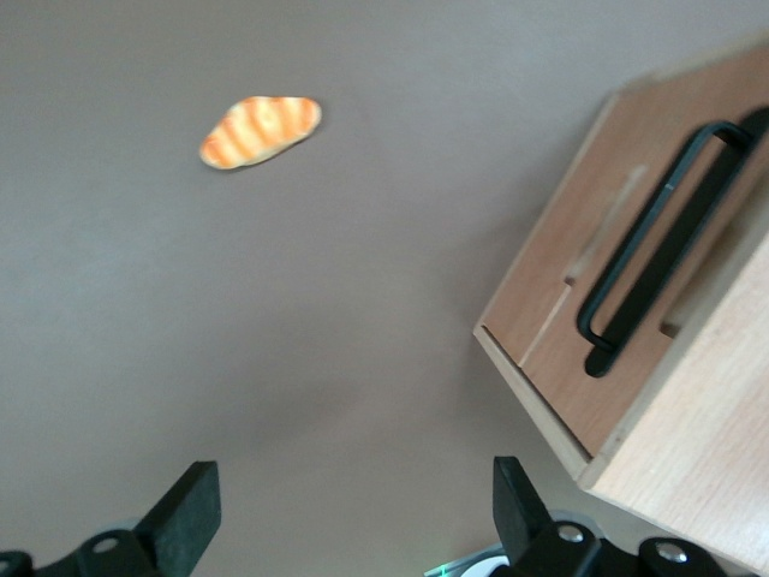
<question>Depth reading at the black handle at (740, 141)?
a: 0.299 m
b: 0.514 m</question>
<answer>a</answer>
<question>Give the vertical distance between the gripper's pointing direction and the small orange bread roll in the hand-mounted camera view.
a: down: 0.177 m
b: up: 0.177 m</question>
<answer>b</answer>
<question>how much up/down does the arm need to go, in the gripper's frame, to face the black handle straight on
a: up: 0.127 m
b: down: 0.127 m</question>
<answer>a</answer>
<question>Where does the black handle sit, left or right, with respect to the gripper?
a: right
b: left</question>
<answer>a</answer>
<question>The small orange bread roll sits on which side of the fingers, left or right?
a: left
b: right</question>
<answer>a</answer>
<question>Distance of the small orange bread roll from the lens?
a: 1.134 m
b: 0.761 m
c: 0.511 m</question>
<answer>c</answer>
